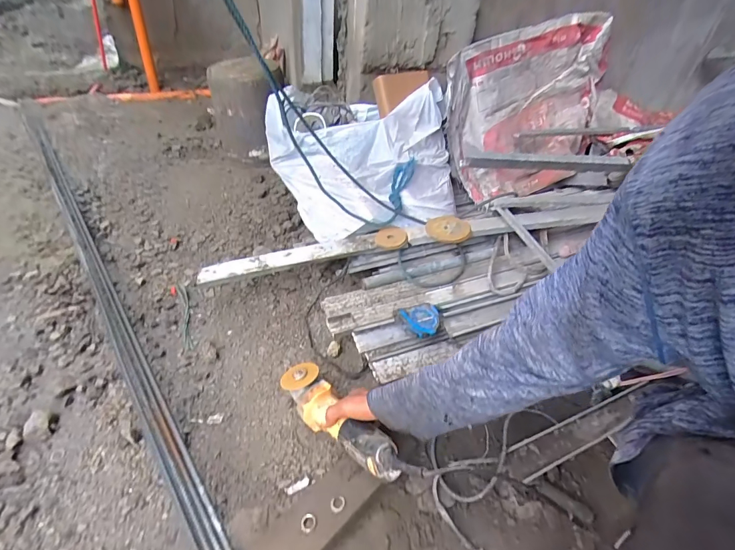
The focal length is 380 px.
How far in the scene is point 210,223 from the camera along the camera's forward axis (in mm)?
1106

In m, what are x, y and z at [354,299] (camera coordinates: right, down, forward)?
(-0.029, 0.054, 0.837)

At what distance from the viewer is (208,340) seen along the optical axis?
827 mm

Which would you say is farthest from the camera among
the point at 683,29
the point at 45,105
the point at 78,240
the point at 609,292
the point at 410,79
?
the point at 45,105

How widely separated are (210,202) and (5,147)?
846mm

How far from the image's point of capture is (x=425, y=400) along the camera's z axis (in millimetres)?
523

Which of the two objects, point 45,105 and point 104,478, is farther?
point 45,105

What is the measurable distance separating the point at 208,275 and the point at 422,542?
25.94 inches

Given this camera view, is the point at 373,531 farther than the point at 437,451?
No

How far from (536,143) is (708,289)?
95.1 centimetres

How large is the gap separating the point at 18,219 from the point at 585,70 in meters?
1.607

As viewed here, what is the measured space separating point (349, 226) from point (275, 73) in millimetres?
610

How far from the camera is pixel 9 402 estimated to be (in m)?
0.688

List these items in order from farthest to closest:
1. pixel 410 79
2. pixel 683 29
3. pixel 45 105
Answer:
pixel 45 105
pixel 683 29
pixel 410 79

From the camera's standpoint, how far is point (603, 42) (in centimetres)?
101.0

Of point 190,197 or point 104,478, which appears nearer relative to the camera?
point 104,478

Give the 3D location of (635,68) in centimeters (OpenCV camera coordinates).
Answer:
(80.6, -62.3, 113.1)

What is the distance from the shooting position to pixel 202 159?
4.408 feet

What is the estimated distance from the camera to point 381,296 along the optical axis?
0.843 metres

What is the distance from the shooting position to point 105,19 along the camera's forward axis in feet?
6.038

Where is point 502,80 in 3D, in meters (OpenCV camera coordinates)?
(0.351, -0.508, 0.979)

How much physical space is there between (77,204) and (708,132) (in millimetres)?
1391

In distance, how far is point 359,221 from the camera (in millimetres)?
905
